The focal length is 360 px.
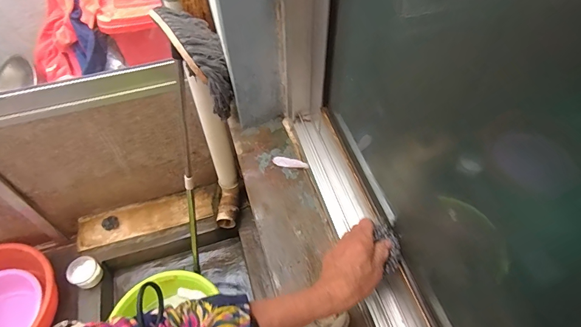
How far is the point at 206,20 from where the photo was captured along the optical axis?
30.65 inches

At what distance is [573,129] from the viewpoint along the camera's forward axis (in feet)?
4.46

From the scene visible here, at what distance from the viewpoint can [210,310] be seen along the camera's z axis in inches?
14.61

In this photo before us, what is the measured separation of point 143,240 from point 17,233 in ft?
1.66

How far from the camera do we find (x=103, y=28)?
1551 mm

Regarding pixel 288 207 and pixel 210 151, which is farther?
pixel 210 151

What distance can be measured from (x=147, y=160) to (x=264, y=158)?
0.78m

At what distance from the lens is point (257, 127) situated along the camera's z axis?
0.77 m

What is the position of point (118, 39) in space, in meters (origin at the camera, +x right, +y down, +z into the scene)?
(-0.752, -0.544, 1.589)

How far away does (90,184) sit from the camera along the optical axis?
134.4 cm

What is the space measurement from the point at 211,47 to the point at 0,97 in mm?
697

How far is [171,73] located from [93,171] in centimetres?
51.2

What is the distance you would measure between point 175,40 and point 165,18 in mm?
98

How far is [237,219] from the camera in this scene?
144.3 cm

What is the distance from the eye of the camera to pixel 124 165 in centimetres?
132.0

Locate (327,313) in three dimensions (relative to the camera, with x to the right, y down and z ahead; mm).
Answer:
(42, 170, 411)

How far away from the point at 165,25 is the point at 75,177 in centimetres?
86.9

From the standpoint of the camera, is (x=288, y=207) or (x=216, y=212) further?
(x=216, y=212)

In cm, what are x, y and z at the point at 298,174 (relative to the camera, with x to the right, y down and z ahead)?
(1.5, 2.0, 69.8)

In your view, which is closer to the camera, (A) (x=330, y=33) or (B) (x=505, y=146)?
(A) (x=330, y=33)

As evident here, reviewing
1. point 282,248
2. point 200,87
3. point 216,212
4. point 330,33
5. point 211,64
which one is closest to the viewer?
point 330,33

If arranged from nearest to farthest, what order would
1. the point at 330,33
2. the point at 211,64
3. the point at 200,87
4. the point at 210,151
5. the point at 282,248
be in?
1. the point at 330,33
2. the point at 282,248
3. the point at 211,64
4. the point at 200,87
5. the point at 210,151

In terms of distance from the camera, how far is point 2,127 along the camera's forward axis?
1051 millimetres
